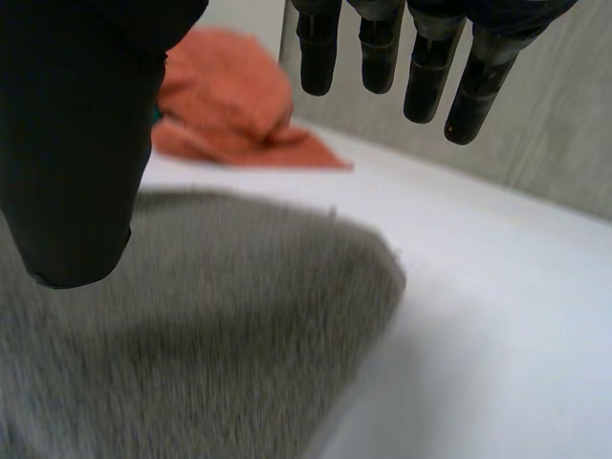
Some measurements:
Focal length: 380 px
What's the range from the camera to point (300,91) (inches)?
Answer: 34
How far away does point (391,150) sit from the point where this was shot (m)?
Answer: 0.74
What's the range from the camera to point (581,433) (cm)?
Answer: 19
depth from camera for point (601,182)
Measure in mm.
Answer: 527
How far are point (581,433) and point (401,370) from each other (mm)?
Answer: 90
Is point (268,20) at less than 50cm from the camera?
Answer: No.
